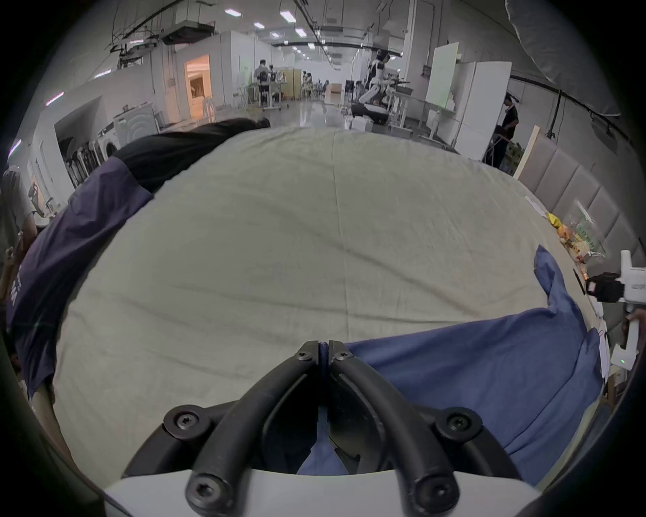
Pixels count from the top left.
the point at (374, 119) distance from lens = 2862 millimeters
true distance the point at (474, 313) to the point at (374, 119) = 3848 millimeters
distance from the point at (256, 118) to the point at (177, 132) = 3826 millimeters
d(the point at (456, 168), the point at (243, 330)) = 742 millimeters
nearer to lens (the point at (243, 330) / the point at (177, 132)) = the point at (243, 330)
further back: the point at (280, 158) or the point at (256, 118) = the point at (256, 118)
